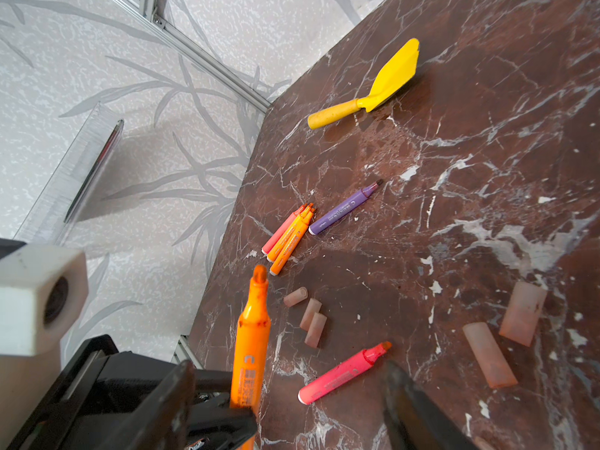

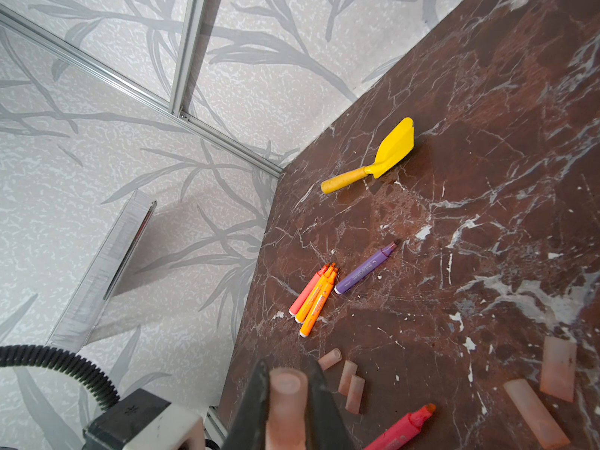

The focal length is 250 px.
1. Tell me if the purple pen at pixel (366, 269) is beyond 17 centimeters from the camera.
yes
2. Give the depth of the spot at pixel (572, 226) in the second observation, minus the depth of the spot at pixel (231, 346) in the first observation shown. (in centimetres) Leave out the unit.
-24.2
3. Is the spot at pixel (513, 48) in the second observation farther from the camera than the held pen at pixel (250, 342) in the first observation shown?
yes
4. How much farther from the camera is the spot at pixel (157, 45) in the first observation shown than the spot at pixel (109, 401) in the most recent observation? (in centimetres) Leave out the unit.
55.1
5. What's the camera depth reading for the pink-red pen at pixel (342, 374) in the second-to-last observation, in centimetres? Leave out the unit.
25.0
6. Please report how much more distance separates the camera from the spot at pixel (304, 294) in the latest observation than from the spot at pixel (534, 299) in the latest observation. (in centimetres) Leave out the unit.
24.7
